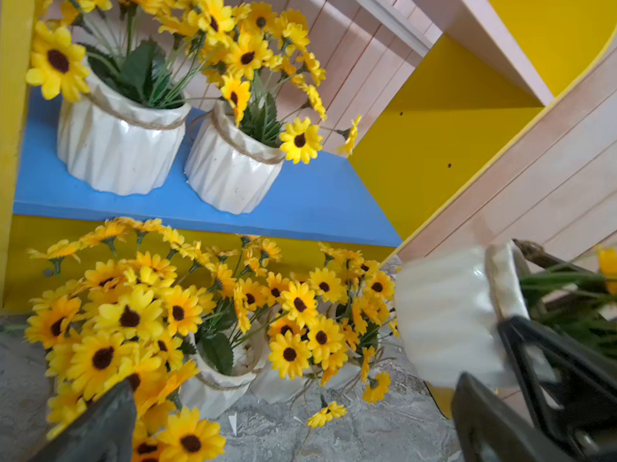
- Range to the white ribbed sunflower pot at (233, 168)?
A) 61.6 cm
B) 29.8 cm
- B) 29.8 cm
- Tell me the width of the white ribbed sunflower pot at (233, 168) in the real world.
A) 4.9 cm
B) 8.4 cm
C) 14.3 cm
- B) 8.4 cm
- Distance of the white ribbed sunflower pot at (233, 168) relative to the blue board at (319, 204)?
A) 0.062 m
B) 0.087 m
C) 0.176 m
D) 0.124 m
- C) 0.176 m
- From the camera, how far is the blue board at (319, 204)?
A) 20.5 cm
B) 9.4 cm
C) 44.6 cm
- C) 44.6 cm
